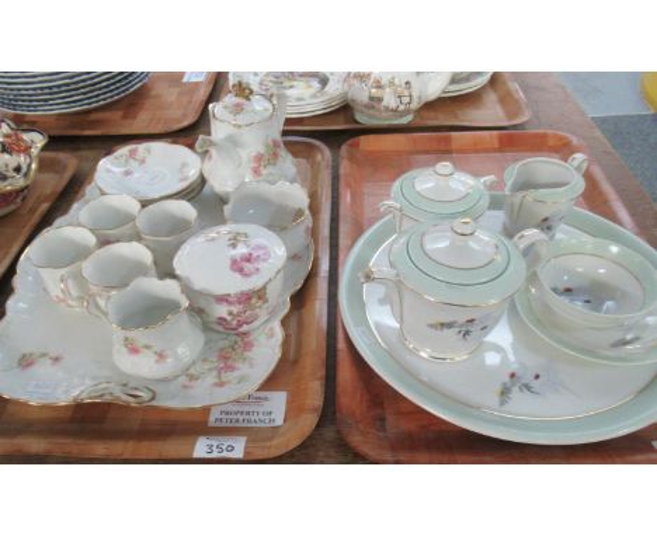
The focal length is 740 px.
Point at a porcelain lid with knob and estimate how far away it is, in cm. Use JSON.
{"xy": [458, 263], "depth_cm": 66.2}
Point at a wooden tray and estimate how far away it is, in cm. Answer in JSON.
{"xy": [438, 112], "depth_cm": 107.4}
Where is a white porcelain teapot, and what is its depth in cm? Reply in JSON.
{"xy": [246, 141], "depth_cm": 83.7}
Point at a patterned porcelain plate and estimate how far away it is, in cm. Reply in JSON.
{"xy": [299, 89], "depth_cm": 110.0}
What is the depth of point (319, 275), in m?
0.814
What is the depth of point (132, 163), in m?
0.936
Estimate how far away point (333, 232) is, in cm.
88.2
